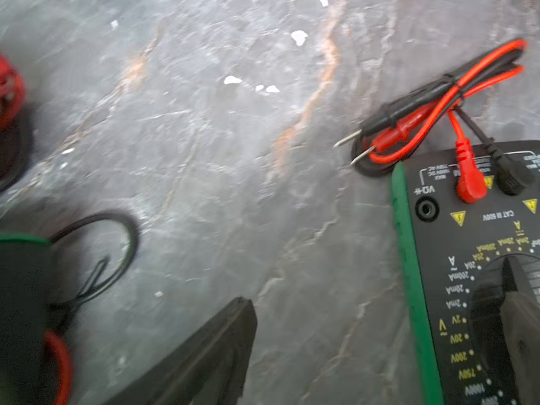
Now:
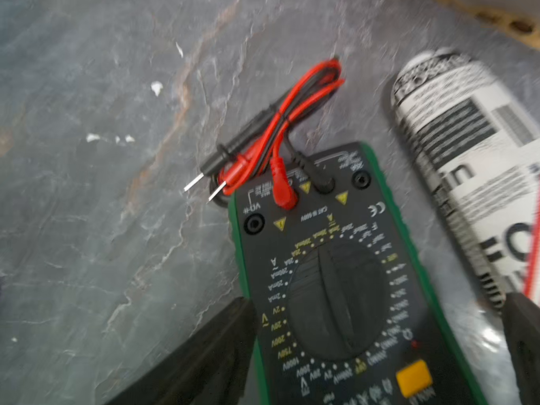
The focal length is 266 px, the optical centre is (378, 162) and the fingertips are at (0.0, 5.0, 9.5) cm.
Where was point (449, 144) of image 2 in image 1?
out of view
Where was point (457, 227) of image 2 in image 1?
out of view
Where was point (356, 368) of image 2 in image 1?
out of view
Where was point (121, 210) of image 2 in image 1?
[267, 168]
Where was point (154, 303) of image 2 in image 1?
[310, 284]
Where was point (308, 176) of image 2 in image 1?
[495, 169]
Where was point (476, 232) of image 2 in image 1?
out of view
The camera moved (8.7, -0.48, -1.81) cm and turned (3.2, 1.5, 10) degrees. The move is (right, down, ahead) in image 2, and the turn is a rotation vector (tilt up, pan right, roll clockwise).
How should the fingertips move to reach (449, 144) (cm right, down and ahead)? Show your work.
Same point in image 1: out of view, so can't triangulate
Estimated depth ≈ 12.8 cm
Right of the camera = (x - centre x) × depth / focal length = (449 - 378) × 12.8 / 266 = 3.4 cm
Down from the camera = (y - centre y) × depth / focal length = (144 - 162) × 12.8 / 266 = -0.9 cm
From the fingertips = (right, down, depth) - fingertips = (3.4, -0.9, 12.8) - (0.0, 5.0, 9.5) = (3.4, -5.9, 3.3) cm
Would closing now pinch that exact spot? no
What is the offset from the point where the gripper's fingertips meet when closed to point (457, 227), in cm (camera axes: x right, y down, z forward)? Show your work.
Same point in image 1: out of view, so can't triangulate
Estimated depth ≈ 12.7 cm
Right of the camera ≈ 3.8 cm
Down from the camera ≈ 2.9 cm
From the fingertips = (right, down, depth) - fingertips = (3.8, 2.9, 12.7) - (0.0, 5.0, 9.5) = (3.8, -2.1, 3.2) cm
Would closing now pinch that exact spot? no
